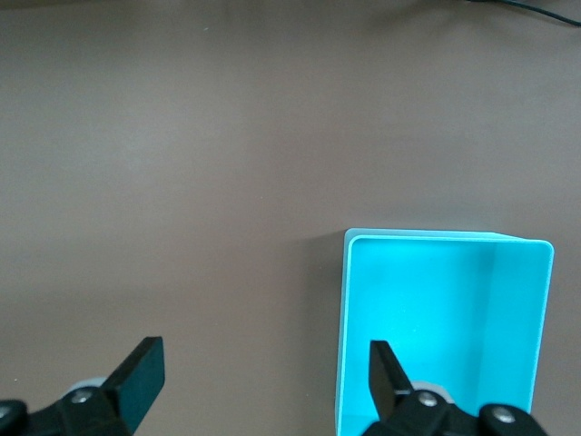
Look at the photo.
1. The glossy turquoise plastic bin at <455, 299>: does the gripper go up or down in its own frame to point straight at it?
down
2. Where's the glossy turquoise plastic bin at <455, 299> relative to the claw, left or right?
right
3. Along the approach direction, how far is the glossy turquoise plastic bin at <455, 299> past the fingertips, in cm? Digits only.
34
